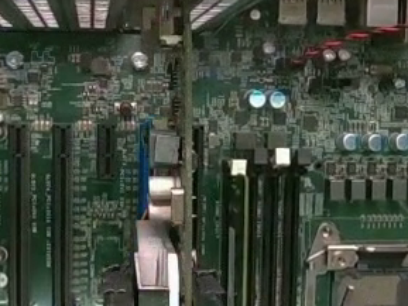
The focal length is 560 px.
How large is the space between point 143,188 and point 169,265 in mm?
116

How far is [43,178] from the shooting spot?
0.253 m

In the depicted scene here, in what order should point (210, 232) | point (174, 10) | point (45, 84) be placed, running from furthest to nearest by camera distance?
point (210, 232), point (45, 84), point (174, 10)

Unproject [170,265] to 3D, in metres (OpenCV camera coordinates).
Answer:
(-0.009, 0.028, 0.140)

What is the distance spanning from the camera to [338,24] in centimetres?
25.8

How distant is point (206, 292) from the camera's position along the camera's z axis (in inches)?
5.42

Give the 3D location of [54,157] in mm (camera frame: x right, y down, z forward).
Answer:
(-69, 2, 249)

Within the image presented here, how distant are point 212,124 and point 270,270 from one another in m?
0.075

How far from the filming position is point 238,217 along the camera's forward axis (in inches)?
10.11

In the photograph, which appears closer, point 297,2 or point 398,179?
point 297,2

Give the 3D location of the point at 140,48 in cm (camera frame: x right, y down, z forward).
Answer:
(-3.0, -4.9, 25.8)

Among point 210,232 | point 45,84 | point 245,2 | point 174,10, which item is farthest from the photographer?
point 210,232

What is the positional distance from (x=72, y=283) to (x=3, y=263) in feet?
0.111

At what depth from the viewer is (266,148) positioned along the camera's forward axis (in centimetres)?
27.2

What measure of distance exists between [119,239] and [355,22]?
14.9cm

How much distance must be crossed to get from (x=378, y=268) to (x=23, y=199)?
0.175m

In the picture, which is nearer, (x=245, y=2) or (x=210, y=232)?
(x=245, y=2)

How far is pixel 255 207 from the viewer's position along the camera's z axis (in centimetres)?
26.9

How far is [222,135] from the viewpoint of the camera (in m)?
0.269

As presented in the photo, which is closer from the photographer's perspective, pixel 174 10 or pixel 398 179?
pixel 174 10

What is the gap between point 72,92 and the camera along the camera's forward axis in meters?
0.253

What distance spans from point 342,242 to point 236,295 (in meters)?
0.058

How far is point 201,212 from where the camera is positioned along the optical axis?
0.269 m
